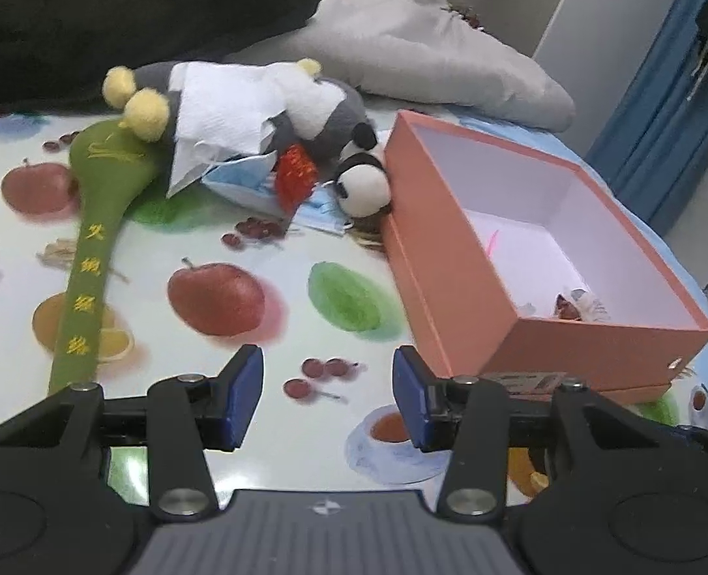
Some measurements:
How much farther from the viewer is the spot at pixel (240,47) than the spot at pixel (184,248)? 17.9 centimeters
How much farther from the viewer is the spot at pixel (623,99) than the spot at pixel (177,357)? 182.7 centimeters
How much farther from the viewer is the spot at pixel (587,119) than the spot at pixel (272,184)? 175.8 centimeters
